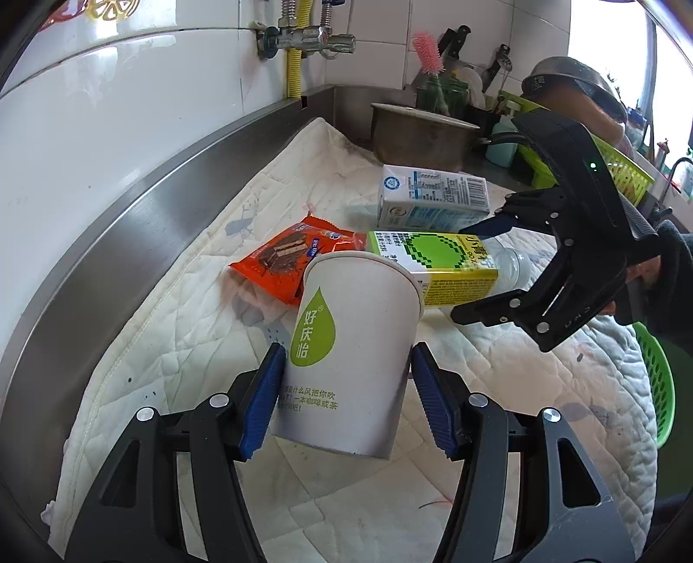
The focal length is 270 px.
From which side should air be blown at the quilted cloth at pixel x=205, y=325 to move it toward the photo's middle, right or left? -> left
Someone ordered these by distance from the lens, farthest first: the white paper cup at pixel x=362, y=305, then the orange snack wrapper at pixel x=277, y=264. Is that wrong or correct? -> wrong
